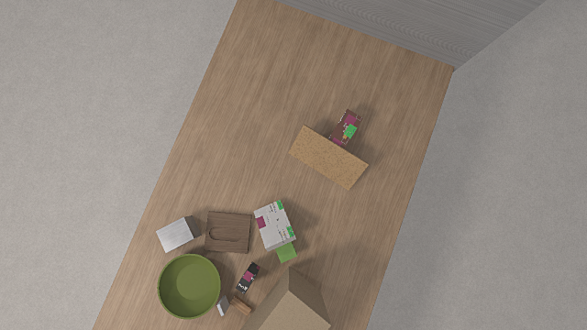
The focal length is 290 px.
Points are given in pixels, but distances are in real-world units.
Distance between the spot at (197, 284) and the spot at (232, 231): 15.0 centimetres
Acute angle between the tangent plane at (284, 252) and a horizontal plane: 0°
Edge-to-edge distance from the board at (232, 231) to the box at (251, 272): 2.2 centimetres
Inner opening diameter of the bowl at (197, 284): 13.8 centimetres
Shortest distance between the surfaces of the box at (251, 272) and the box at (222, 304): 5.6 centimetres
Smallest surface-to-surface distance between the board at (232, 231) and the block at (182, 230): 1.2 centimetres
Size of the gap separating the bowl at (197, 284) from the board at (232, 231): 1.5 centimetres
